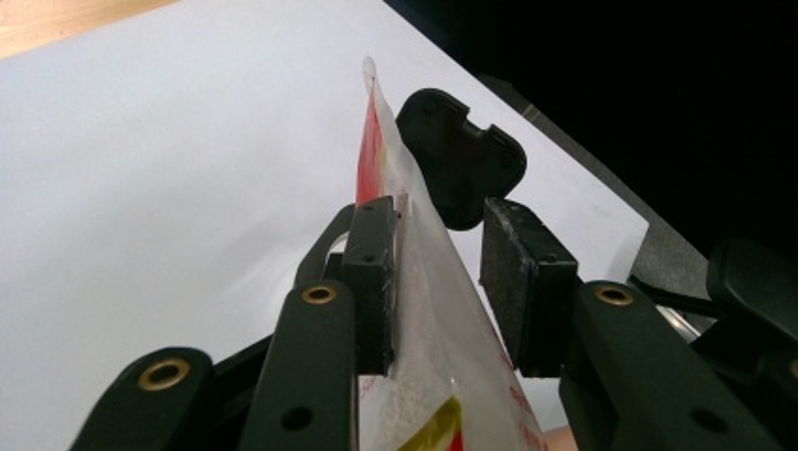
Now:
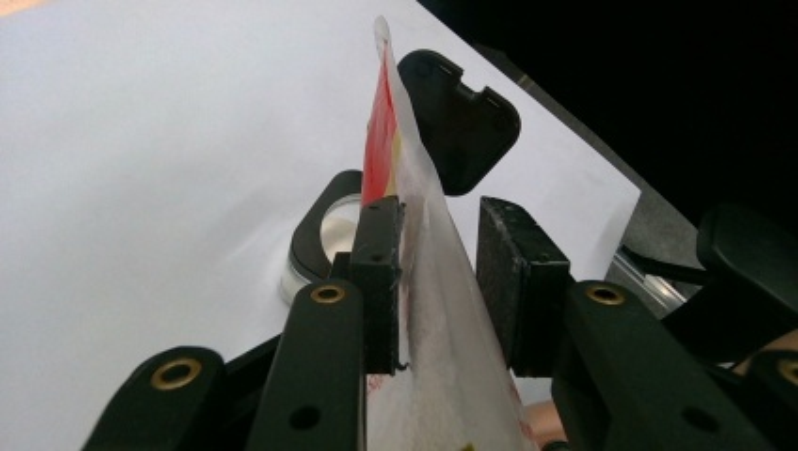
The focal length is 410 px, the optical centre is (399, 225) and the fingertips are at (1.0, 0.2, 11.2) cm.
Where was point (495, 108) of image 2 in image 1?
[501, 145]
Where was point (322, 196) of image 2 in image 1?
[327, 230]
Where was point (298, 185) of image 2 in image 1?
[304, 216]
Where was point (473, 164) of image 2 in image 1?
[478, 199]
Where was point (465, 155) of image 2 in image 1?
[471, 188]
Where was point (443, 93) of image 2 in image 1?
[449, 129]
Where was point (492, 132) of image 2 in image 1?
[497, 168]
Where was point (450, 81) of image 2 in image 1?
[457, 119]
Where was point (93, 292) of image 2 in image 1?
[96, 321]
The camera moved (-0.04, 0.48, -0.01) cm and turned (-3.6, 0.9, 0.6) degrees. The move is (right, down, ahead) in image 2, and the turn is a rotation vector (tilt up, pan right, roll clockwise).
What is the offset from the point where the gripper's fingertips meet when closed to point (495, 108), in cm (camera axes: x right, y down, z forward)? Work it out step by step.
Same point in image 1: (501, 145)
Lens distortion: small
With the camera's turn undone = (501, 145) rotated by (3.6, -0.9, -0.6) degrees = (495, 117)
Disparity in y = 117 - 108 = 9 px, too small to triangulate
Estimated depth ~ 20.5 cm
Right of the camera = (x - centre x) * depth / focal length = (495 - 399) * 20.5 / 410 = 4.8 cm
Down from the camera = (y - centre y) * depth / focal length = (108 - 225) * 20.5 / 410 = -5.8 cm
Offset = (right, down, depth) - fingertips = (4.8, -5.8, 20.5) - (1.0, 0.2, 11.2) = (3.8, -6.0, 9.3) cm
Between the fingers? no
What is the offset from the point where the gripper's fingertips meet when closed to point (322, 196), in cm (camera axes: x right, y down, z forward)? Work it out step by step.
Same point in image 1: (327, 230)
Lens distortion: small
With the camera's turn undone = (327, 230) rotated by (3.6, -0.9, -0.6) degrees = (320, 205)
Disparity in y = 205 - 196 = 9 px, too small to triangulate
Estimated depth ~ 23.5 cm
Right of the camera = (x - centre x) * depth / focal length = (322 - 399) * 23.5 / 410 = -4.4 cm
Down from the camera = (y - centre y) * depth / focal length = (196 - 225) * 23.5 / 410 = -1.7 cm
Offset = (right, down, depth) - fingertips = (-4.4, -1.7, 23.5) - (1.0, 0.2, 11.2) = (-5.4, -1.9, 12.3) cm
Between the fingers? no
